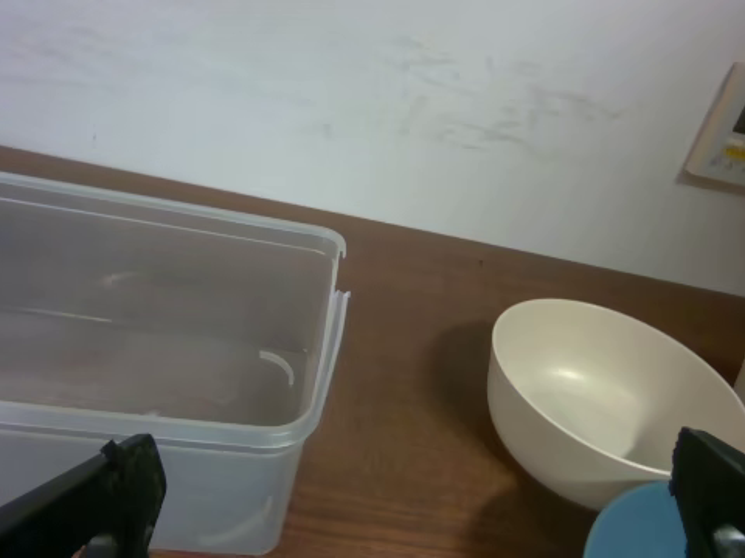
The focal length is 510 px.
For the container seen at <128, 315> to come late in a sideways sweep across the picture, which side should the sweep start on, left or right? -> right
For someone looking through this camera's viewfinder, is the container seen at <128, 315> on their left or right? -> left
Turned upside down by a half turn, would the image show the bowl seen at <601, 386> in its left half? -> yes
